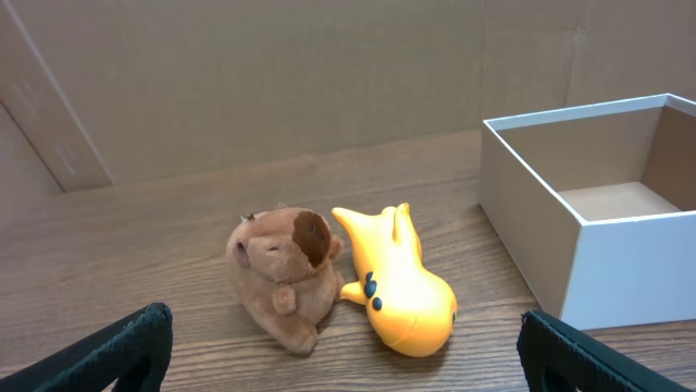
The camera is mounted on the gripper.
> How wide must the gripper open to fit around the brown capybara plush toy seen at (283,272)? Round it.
My estimate is 10 cm.
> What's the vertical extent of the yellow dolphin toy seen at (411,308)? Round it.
I'd say 7 cm.
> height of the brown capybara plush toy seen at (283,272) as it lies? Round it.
Its top is 10 cm up.
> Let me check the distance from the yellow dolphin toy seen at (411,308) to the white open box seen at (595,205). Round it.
The distance is about 27 cm.
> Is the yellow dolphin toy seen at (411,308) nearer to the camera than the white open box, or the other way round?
The yellow dolphin toy, I think.
